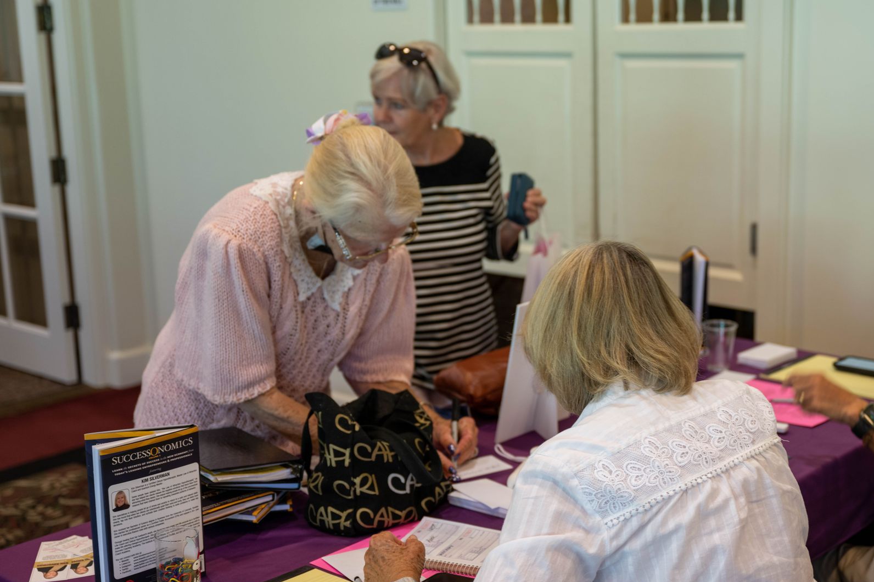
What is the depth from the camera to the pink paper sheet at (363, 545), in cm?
177.6
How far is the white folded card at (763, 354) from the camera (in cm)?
283.0
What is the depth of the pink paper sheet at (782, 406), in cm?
245.3
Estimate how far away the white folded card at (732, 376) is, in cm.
269.9
